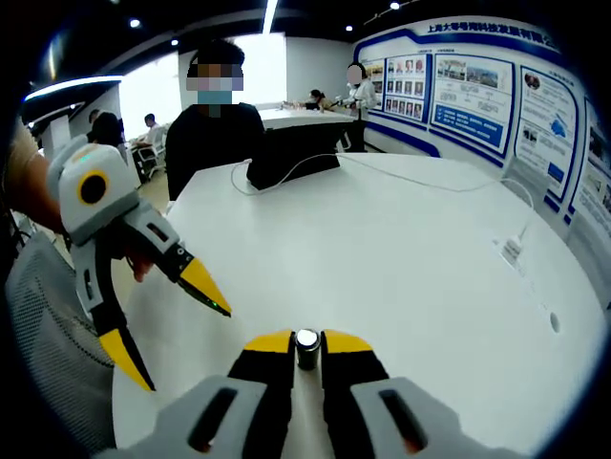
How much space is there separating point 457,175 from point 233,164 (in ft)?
2.386

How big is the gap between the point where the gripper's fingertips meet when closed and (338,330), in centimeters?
5.1

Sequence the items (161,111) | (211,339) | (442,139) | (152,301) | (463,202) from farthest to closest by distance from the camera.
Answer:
(161,111) > (442,139) > (463,202) > (152,301) > (211,339)

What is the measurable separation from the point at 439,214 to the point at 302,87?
13.766 feet

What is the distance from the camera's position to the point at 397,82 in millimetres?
2237

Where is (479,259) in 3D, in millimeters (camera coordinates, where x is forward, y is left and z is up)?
(227, -265, -35)

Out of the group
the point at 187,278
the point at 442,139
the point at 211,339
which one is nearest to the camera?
the point at 187,278

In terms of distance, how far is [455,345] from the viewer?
0.138 m

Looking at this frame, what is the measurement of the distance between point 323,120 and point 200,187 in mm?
1685

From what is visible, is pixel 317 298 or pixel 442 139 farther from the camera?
pixel 442 139

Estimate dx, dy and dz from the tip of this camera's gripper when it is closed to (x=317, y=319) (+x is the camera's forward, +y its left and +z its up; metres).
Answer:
(0.051, -0.004, -0.015)

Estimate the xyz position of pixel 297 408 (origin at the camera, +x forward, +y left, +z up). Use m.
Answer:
(0.111, 0.009, -0.130)

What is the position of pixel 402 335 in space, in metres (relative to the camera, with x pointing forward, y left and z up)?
(0.157, -0.087, -0.092)

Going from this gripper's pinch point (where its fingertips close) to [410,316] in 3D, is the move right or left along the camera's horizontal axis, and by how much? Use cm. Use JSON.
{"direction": "right", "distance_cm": 9.8}

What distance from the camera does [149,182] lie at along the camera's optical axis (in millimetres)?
2711

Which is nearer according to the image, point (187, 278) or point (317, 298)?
point (187, 278)

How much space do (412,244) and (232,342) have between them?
0.254 meters

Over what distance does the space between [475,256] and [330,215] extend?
9.72 inches

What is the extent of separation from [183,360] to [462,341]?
271 millimetres

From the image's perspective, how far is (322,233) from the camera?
0.905ft

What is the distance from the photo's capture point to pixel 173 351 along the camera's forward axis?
0.136 meters

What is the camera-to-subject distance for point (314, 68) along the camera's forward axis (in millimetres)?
3053

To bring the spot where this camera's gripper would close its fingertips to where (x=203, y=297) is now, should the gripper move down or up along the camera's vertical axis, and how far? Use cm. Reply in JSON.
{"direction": "up", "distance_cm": 2.0}

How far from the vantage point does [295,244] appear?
0.851 ft

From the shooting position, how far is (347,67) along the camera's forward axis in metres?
3.146

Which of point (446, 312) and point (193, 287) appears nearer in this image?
point (193, 287)

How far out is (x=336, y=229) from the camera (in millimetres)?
285
